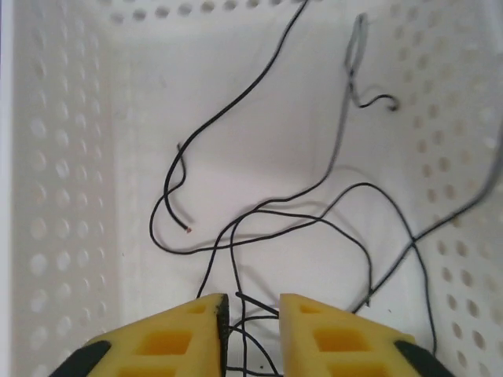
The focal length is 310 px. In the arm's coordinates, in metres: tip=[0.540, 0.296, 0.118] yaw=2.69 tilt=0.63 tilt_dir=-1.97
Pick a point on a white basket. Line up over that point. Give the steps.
White basket: pixel (111, 82)
Going straight down, the gripper lands at: (257, 278)
Error right in the picture: about -0.100 m
Error up in the picture: about 0.130 m
Picture right, in the arm's axes = (cos(yaw), sin(yaw)) = (cos(2.69), sin(2.69)) = (-0.900, 0.436)
Picture up, in the arm's axes = (-sin(yaw), cos(yaw)) = (-0.436, -0.900)
Move = error right * picture right + error up * picture up = -0.100 * (-0.900, 0.436) + 0.130 * (-0.436, -0.900) = (0.033, -0.161) m
Goal = tip + move = (0.540, 0.296) + (0.033, -0.161) = (0.573, 0.135) m
Distance to move = sqrt(0.033^2 + (-0.161)^2) = 0.164 m
Lined up before moving (within 0.02 m)? 0.164 >= 0.02, so no
